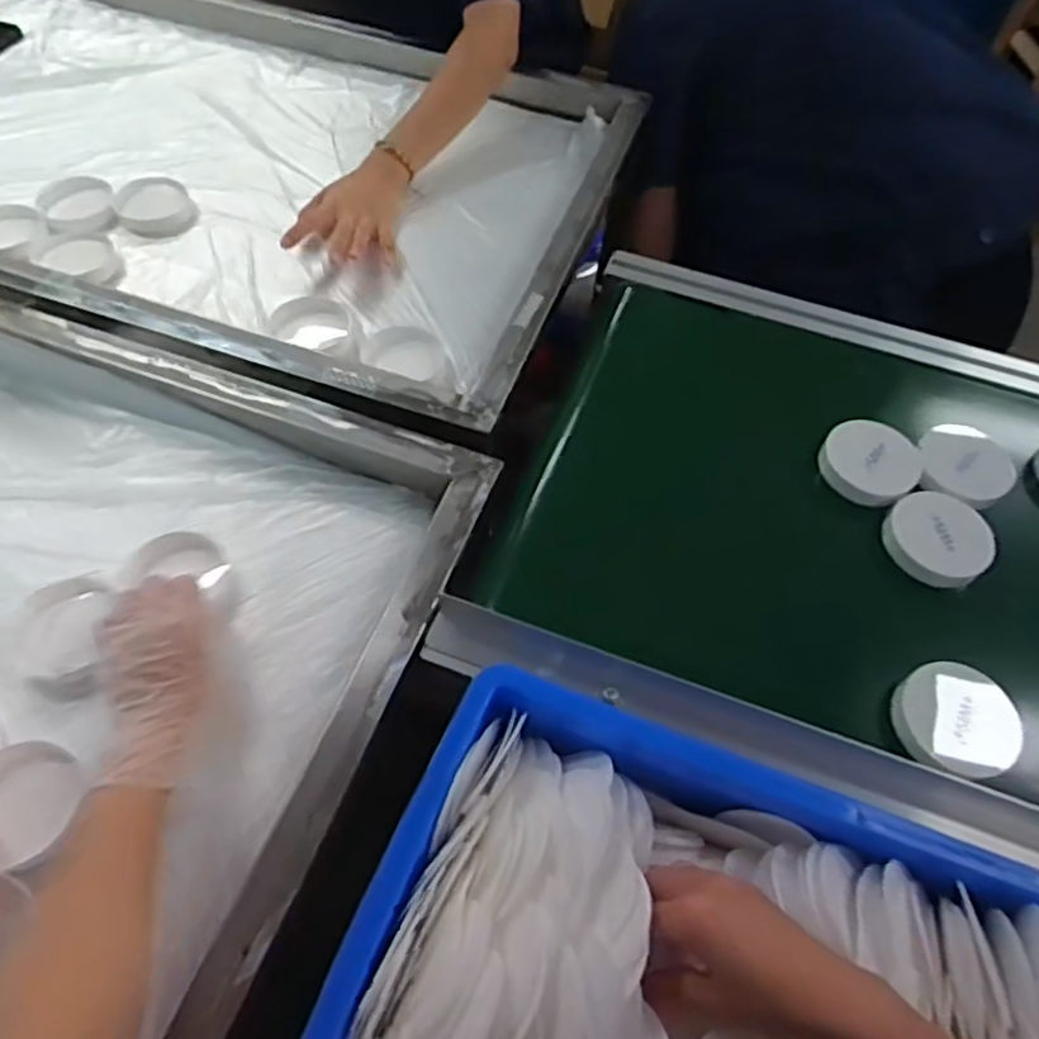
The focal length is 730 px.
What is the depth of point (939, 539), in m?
0.554
